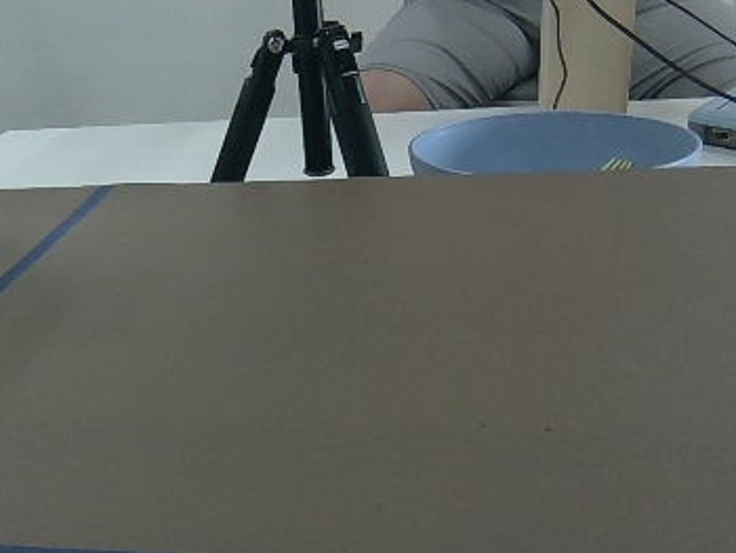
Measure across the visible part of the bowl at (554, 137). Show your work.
Physical span ~ 19.8 cm
Edges: (410, 144), (698, 137)
Span in the image = sqrt((698 - 410)**2 + (144 - 137)**2) = 288 px
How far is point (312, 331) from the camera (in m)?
0.42
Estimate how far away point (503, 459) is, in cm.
31.7
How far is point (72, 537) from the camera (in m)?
0.30
